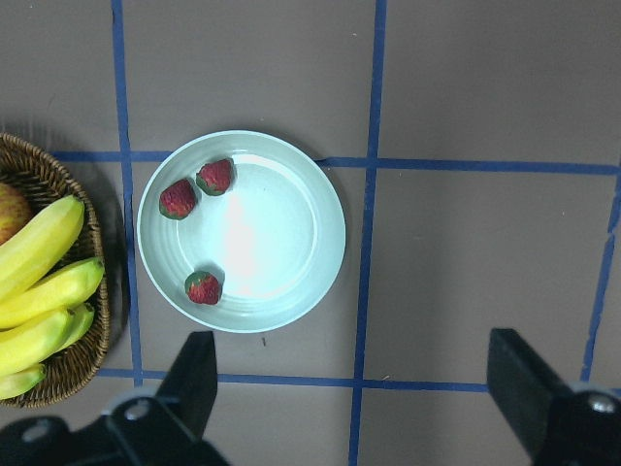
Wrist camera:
### Does the extended centerline of the gripper come within 5 cm of the plate seen at <270, 237>? Yes or no?
no

### how much further forward from the jaw tips to the plate seen at <270, 237>
about 28.8 cm

